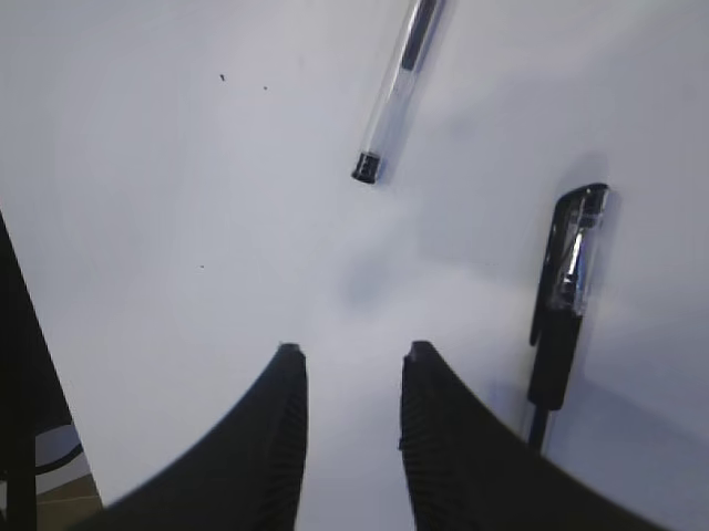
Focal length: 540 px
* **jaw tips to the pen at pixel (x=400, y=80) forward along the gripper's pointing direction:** 0.077 m
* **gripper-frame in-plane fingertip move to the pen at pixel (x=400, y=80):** Right 0.017 m, then up 0.049 m
